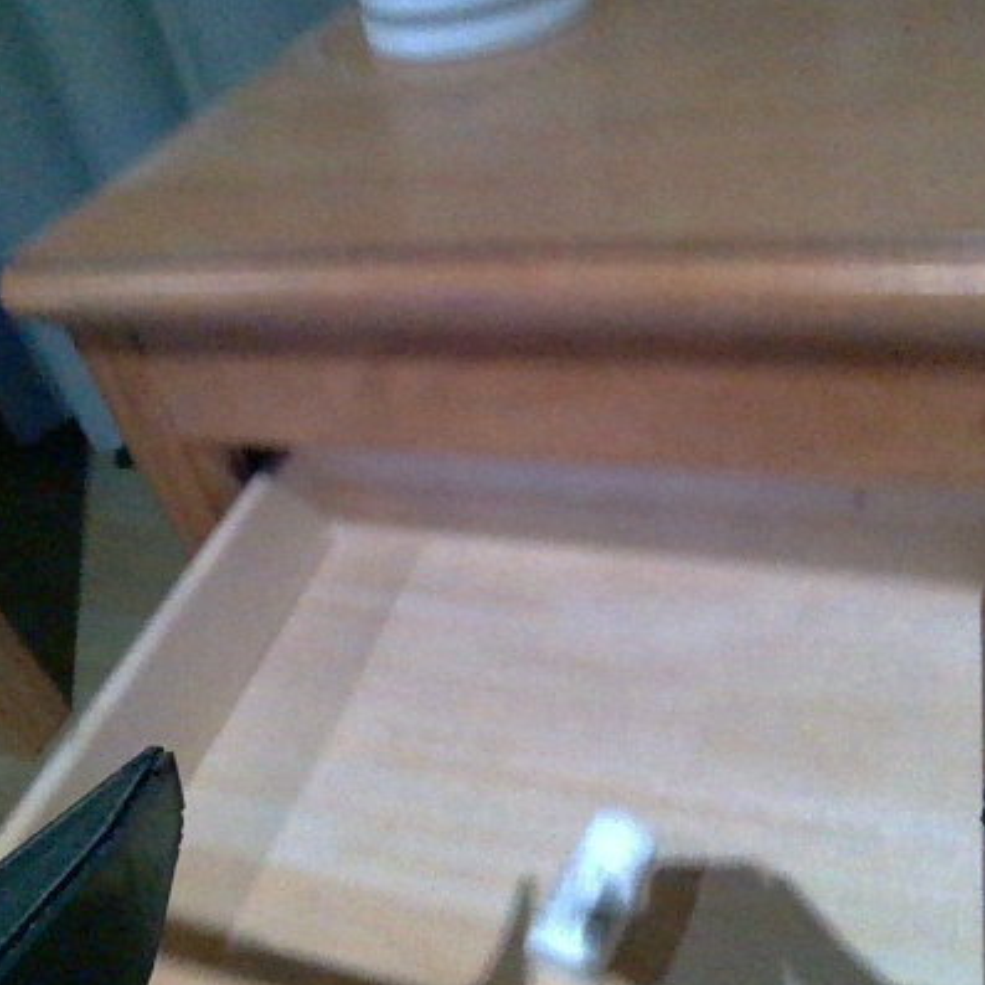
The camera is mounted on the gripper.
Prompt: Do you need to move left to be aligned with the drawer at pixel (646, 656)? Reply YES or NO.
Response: NO

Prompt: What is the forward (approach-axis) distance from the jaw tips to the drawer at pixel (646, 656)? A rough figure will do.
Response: 0.27 m

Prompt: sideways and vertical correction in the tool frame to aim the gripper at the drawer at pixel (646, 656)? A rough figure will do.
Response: right: 0.05 m; down: 0.17 m

